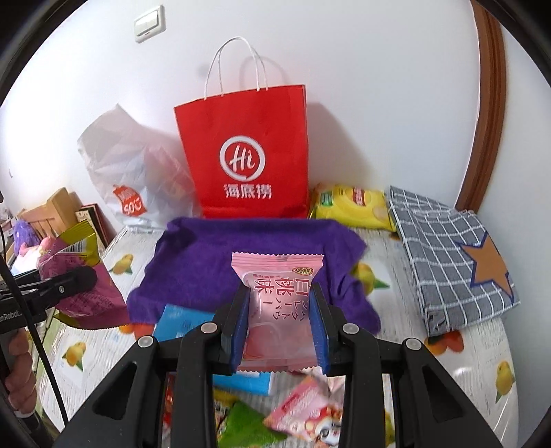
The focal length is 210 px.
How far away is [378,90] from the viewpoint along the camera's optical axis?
0.330 metres

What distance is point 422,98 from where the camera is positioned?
315 millimetres

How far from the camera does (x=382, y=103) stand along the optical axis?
0.347 metres

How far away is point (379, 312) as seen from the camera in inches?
10.84

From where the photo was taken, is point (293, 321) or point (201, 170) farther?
point (201, 170)

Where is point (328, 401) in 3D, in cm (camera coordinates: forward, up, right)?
(16.8, -17.5, 5.1)

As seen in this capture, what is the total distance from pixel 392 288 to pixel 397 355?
0.926 feet

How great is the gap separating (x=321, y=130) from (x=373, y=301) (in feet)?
1.152

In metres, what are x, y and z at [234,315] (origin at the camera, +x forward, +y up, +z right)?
(0.083, -0.033, -0.019)

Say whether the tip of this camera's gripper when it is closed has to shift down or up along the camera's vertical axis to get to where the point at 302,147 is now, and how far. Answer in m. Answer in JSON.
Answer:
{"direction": "up", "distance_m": 0.175}

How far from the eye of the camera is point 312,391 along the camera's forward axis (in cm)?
18.9

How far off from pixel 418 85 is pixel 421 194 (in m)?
0.287

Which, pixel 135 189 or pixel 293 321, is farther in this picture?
pixel 135 189

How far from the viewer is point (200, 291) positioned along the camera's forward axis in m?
0.326

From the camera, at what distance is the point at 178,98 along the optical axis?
0.372 meters

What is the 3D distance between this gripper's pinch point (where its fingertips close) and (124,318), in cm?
13.9

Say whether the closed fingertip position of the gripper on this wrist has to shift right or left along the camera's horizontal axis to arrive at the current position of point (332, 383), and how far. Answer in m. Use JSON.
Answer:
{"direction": "right", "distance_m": 0.064}

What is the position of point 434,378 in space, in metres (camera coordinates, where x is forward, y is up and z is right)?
(0.044, -0.048, 0.052)

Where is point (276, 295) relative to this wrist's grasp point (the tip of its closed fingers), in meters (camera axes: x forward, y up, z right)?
(-0.012, 0.002, -0.003)

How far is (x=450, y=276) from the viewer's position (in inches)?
10.87

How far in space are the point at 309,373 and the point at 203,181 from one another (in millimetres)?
376

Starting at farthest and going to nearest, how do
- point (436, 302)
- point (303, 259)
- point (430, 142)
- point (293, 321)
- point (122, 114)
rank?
point (430, 142), point (122, 114), point (436, 302), point (303, 259), point (293, 321)

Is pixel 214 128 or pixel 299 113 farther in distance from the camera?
pixel 214 128

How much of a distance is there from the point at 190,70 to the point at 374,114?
410 mm

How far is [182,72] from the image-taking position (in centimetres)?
33.1

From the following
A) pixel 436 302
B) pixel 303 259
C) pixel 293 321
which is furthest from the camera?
pixel 436 302

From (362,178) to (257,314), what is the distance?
45.3 centimetres
